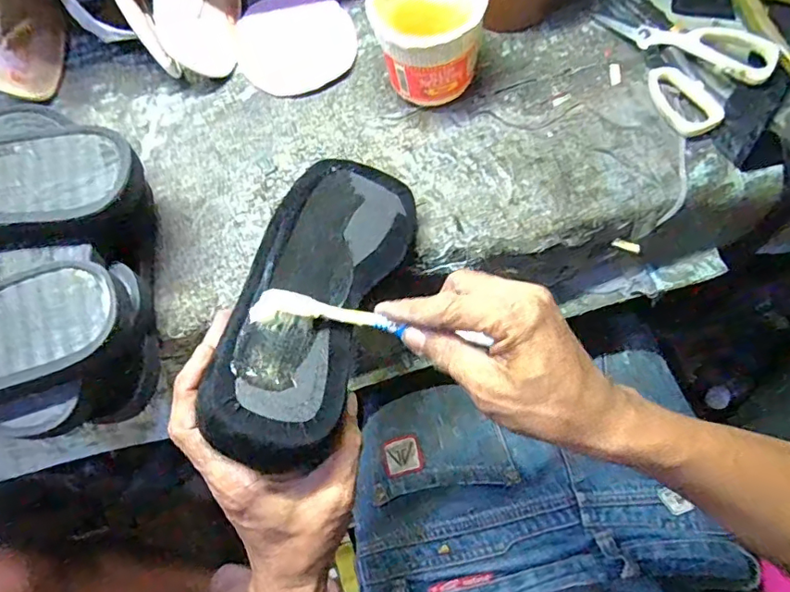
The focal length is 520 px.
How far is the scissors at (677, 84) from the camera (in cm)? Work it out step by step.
Edge pixels: (594, 18), (780, 63)
Actual size parallel to the image plane ≈ 16.8 cm
Apparent size = √((780 − 594)² + (63 − 18)²) = 191 px
Distance = focal length × actual size / apparent size = 520 × 16.8 / 191 = 45.7 cm
